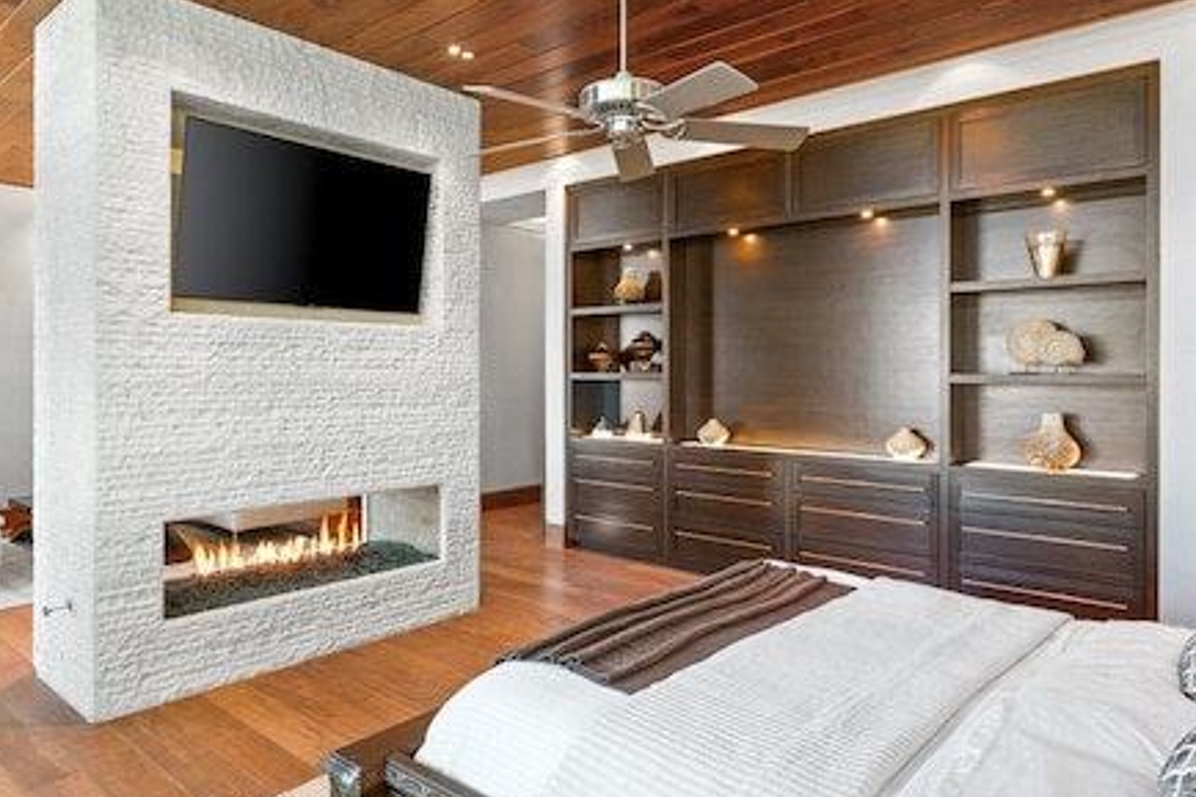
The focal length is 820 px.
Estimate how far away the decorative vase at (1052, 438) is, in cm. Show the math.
Opposite edges: (1052, 412), (1052, 472)
Real size ≈ 32.4 cm
Size in pixels = 472 − 412 = 60 px
Depth = focal length × real size / size in pixels = 820 × 32.4 / 60 = 442.8 cm
